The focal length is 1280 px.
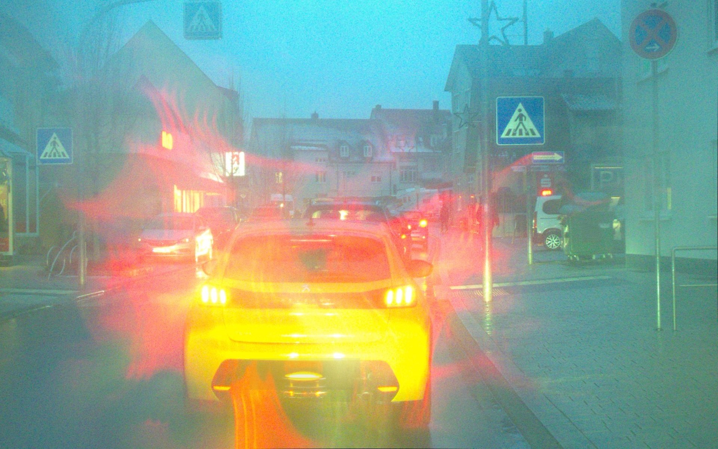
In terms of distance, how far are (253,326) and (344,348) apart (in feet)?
1.96

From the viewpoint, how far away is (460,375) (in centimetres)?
816

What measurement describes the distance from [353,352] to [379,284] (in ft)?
1.55

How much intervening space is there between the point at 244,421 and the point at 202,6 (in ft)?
62.3

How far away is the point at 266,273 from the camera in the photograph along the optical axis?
837 cm

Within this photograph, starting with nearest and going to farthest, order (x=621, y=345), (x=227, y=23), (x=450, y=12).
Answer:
(x=621, y=345) → (x=450, y=12) → (x=227, y=23)

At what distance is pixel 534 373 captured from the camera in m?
11.5

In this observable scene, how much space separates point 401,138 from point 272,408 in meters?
12.1

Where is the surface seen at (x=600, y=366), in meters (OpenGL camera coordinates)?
(2.25, -1.35, -11.86)

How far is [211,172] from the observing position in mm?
56023

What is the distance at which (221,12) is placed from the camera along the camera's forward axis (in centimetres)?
2609

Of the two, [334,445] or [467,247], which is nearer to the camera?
[334,445]

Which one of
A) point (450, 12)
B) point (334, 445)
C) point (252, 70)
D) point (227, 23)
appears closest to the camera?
point (334, 445)

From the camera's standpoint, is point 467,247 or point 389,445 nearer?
point 389,445

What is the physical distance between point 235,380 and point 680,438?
9.36ft

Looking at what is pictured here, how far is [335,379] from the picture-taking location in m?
8.11

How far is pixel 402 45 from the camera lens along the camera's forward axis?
19.8m

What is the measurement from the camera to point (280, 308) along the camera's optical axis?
323 inches

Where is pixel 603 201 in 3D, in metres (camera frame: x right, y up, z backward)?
(5.91, 0.45, -30.68)

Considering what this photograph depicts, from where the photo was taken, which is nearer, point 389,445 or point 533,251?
point 389,445

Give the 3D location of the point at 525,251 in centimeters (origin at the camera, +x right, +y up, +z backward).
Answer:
(423, -79, -3218)

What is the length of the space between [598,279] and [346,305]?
53.1 ft

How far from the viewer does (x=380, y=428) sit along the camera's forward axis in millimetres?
8127
